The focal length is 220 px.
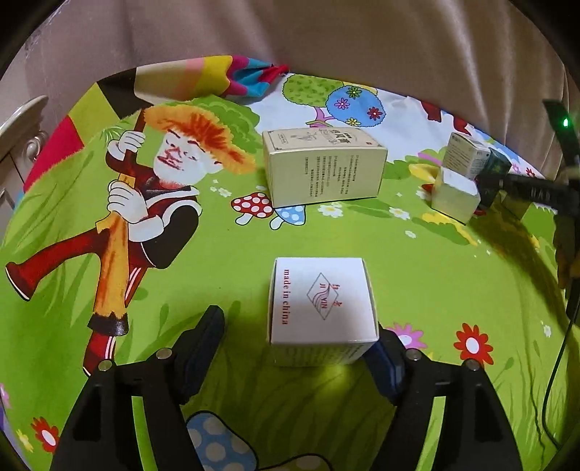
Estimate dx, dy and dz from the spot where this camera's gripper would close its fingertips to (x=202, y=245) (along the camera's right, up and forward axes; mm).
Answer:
(-61, 38, 25)

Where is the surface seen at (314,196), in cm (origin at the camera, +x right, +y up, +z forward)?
(2.3, 4.3, 17.8)

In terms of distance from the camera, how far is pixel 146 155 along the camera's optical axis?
0.151 m

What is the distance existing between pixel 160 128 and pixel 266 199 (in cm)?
12.6

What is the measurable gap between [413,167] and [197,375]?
0.985ft

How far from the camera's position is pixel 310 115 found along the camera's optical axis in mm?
308

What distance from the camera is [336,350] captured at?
0.274 ft

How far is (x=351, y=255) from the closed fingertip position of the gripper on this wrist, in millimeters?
58

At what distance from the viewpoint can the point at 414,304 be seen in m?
0.124

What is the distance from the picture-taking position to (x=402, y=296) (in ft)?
0.423

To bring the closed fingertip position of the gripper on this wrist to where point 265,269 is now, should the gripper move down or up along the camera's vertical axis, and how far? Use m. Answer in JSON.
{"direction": "up", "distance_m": 0.022}

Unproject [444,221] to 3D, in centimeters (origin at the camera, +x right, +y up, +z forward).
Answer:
(15.2, 2.7, 17.4)

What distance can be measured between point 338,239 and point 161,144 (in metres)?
0.174

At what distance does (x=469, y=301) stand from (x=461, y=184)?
4.45 inches

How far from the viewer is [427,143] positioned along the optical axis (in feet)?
0.913

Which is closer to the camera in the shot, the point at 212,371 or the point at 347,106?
the point at 212,371

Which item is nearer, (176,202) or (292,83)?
(176,202)

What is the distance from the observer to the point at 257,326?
0.393ft

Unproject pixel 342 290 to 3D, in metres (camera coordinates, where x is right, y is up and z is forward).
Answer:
(0.022, -0.016, 0.088)

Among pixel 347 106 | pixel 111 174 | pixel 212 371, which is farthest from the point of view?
pixel 347 106

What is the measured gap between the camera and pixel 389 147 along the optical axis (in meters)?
0.271

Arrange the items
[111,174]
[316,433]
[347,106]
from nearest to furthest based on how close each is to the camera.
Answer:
[316,433] → [111,174] → [347,106]

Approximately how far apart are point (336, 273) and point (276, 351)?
40 mm

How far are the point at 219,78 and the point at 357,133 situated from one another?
0.193 metres

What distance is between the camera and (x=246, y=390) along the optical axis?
97mm

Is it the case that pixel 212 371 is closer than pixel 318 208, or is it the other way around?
pixel 212 371

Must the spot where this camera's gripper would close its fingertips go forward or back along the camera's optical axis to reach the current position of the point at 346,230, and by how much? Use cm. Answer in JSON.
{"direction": "forward", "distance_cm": 3.5}
